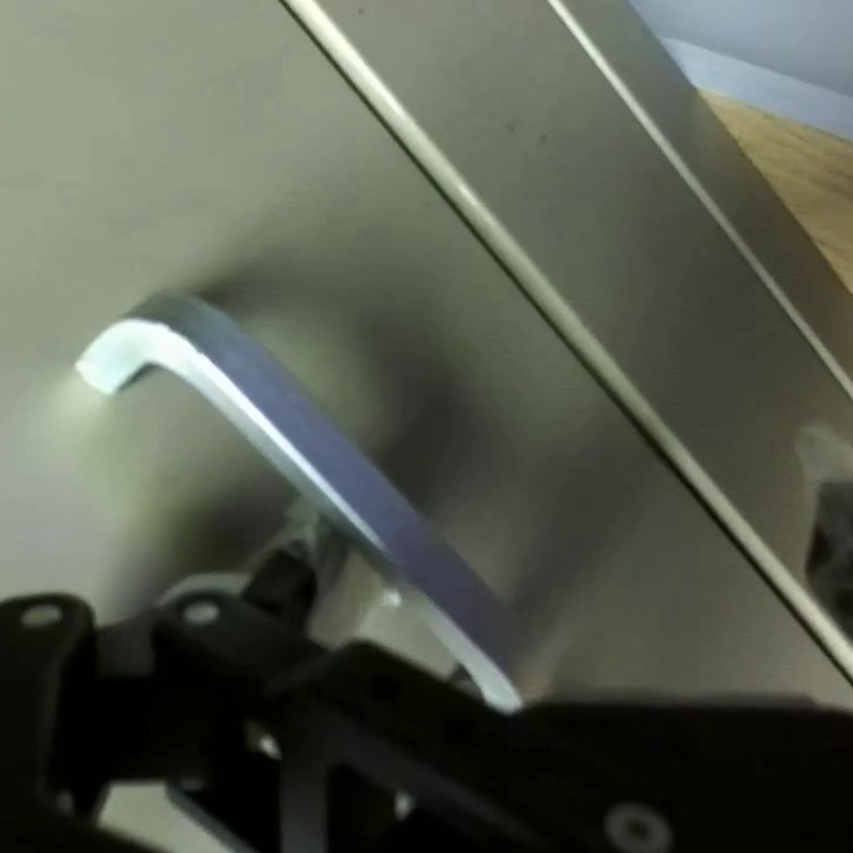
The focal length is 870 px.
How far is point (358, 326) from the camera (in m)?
0.186
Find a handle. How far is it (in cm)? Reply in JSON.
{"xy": [332, 474], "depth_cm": 13.3}
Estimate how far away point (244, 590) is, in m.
0.117
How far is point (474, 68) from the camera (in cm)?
23.6
